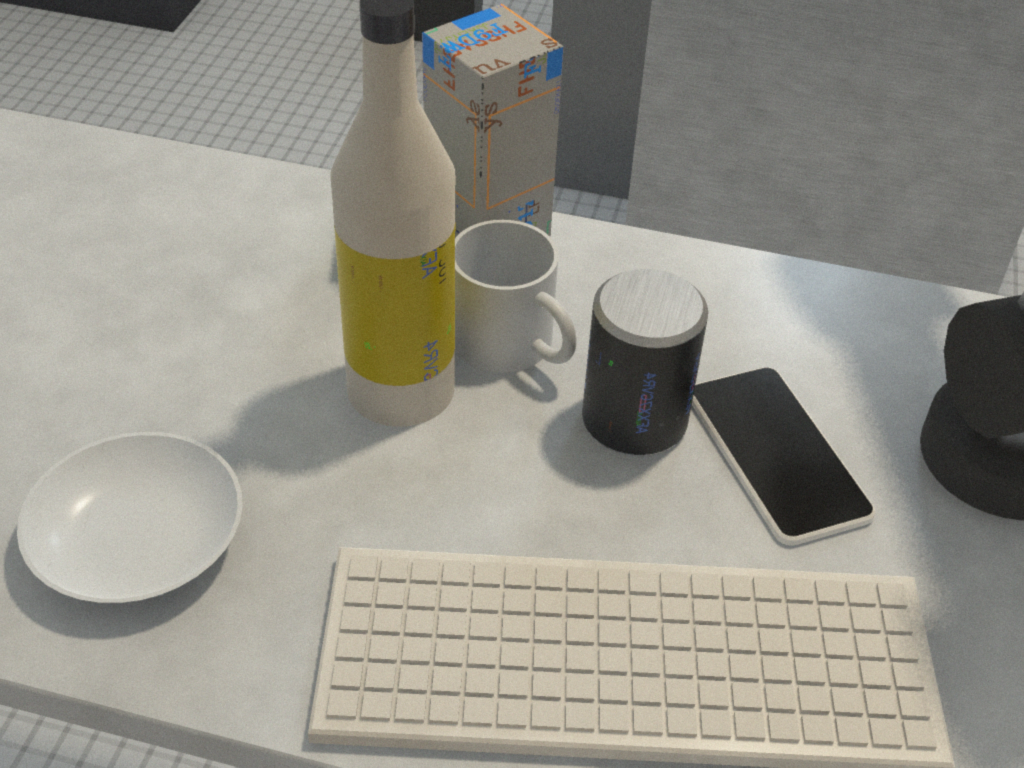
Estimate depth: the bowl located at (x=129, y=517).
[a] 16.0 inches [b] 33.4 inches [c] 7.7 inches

[b]

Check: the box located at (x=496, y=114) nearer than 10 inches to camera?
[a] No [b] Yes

[a]

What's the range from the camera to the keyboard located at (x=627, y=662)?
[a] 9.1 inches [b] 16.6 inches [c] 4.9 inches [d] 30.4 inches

[d]

